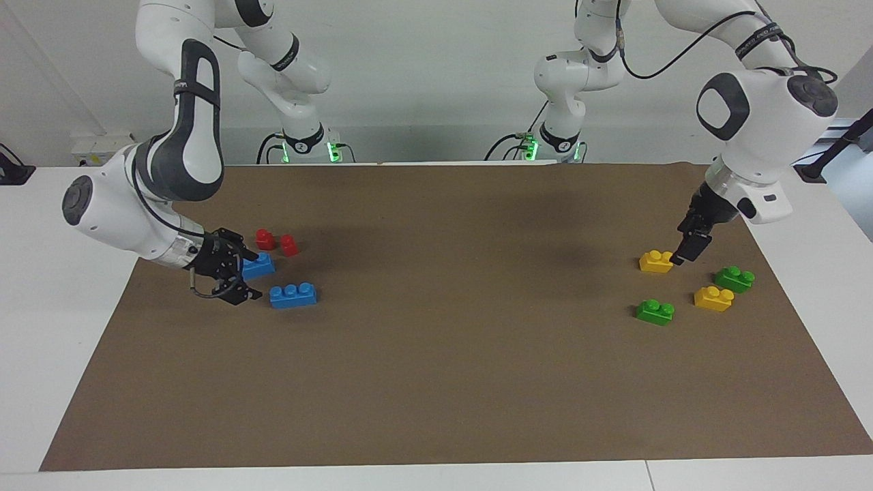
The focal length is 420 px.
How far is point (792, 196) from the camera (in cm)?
120.9
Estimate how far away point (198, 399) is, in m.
0.841
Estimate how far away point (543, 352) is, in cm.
91.6
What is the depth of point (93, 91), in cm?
168.1
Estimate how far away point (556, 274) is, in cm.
103.2
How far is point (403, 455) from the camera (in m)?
0.789
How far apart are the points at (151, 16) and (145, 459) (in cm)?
77.1
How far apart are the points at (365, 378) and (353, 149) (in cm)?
134.1
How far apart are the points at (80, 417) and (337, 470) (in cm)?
52.0
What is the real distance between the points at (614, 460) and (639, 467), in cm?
4.5
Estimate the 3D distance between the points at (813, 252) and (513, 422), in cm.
93.5
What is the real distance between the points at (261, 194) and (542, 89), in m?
0.832
